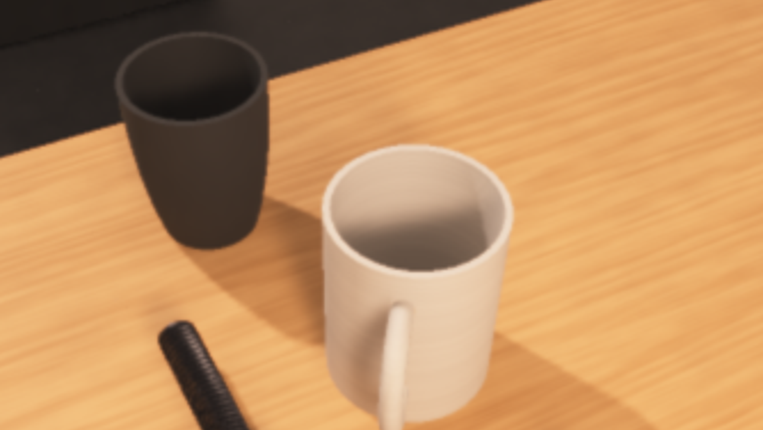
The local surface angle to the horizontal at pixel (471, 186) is 90°.
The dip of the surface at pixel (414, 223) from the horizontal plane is 90°.
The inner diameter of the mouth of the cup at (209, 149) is 67 millimeters.
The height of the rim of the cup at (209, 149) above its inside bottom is 91 millimeters.
